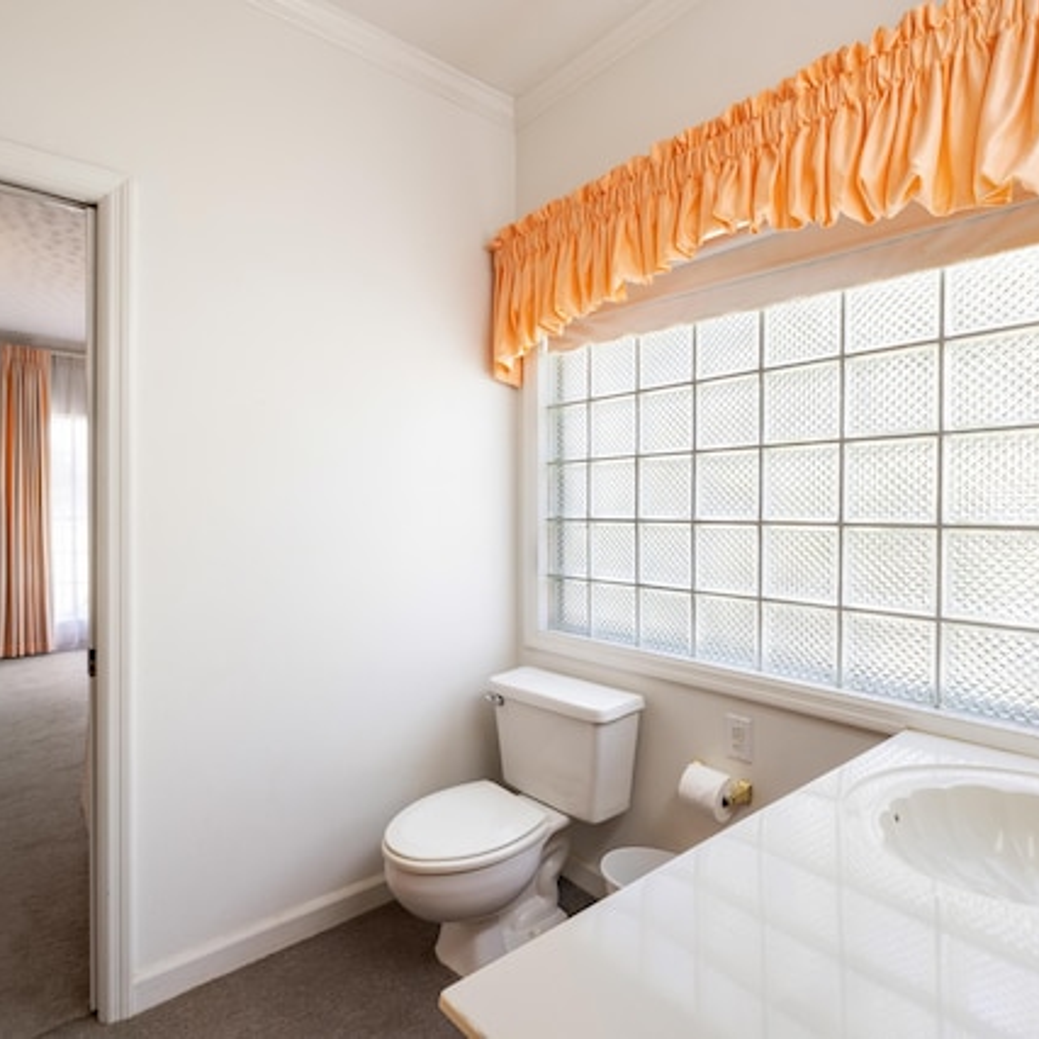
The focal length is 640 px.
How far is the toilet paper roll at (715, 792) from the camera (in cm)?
158.6
